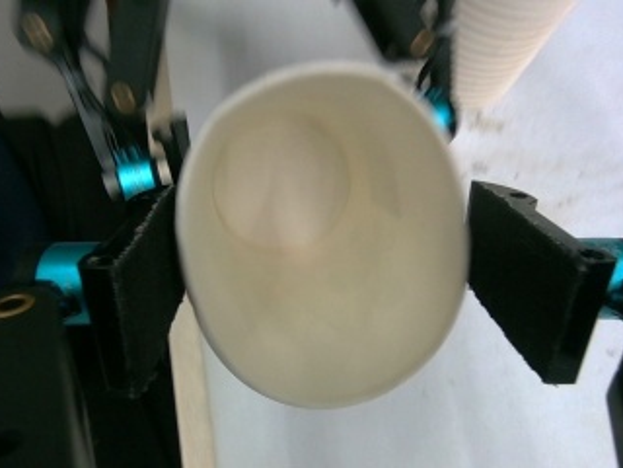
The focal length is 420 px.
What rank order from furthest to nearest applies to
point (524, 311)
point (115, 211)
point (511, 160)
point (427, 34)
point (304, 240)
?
point (115, 211) → point (511, 160) → point (304, 240) → point (427, 34) → point (524, 311)

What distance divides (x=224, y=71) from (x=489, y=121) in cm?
16.0

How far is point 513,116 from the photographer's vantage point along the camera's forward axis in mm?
255

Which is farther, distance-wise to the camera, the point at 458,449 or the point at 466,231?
the point at 458,449

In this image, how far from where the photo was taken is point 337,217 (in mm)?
135

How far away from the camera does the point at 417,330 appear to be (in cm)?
10.3

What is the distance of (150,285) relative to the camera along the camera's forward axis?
80mm

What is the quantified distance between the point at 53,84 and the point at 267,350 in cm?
111.2

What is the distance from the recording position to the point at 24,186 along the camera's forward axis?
0.987ft

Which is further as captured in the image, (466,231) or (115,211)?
(115,211)

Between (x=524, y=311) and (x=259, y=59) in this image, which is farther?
(x=259, y=59)

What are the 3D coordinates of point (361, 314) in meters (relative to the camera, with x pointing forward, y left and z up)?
(0.109, -0.013, -0.021)

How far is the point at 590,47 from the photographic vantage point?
0.911ft

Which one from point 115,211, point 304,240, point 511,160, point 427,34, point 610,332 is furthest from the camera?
point 115,211

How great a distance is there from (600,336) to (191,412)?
19.8cm

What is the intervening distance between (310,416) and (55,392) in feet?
0.512

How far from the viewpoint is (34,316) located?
0.063 meters

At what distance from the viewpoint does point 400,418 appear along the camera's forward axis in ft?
0.632

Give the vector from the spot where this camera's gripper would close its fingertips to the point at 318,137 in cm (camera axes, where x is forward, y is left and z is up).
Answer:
(1.3, 0.2, 3.5)

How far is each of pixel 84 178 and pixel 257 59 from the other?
0.579 ft

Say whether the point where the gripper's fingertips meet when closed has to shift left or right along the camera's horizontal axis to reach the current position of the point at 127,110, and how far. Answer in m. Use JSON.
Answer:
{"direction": "left", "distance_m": 0.049}

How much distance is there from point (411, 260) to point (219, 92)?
0.183 m

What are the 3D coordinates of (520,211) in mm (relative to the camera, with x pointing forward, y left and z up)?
(89, -43, 5)

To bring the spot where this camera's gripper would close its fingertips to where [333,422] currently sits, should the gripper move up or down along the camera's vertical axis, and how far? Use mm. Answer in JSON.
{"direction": "down", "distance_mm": 78}

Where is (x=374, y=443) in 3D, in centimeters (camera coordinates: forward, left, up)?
(18.8, -2.8, -9.3)

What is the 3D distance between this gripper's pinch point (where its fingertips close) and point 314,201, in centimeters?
2.6

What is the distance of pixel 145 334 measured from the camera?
7.7cm
